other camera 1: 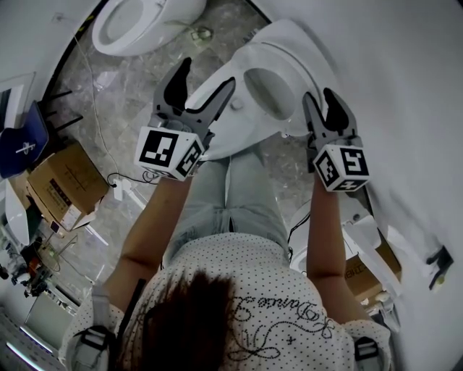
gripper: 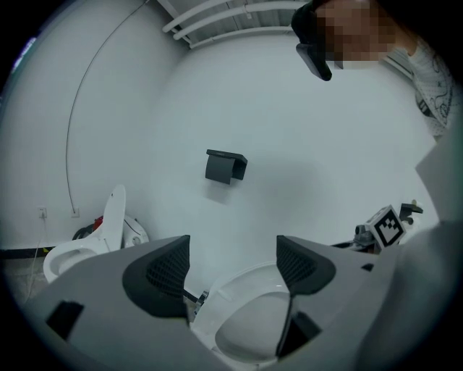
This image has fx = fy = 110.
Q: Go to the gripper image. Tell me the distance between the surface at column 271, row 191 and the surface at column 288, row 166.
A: It's about 13.7 centimeters.
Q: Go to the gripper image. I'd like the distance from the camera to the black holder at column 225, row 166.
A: 44.4 centimeters from the camera.
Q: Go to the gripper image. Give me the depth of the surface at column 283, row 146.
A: It's 46.4 centimeters away.
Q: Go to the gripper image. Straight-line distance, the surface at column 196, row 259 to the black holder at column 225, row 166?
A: Approximately 58.8 centimeters.
